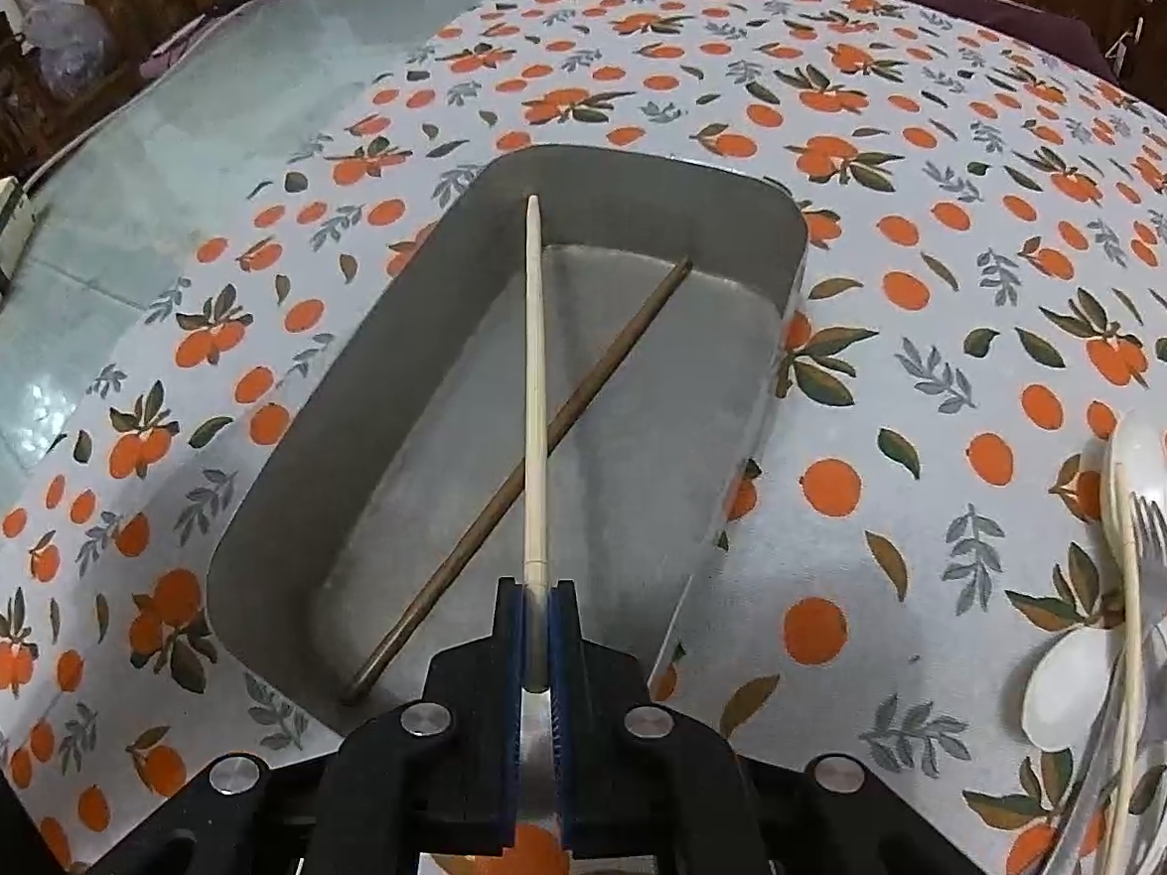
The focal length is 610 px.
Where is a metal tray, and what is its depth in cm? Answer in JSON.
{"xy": [408, 436], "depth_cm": 22.6}
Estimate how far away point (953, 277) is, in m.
0.216
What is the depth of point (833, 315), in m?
0.219
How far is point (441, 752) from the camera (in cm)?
7.4
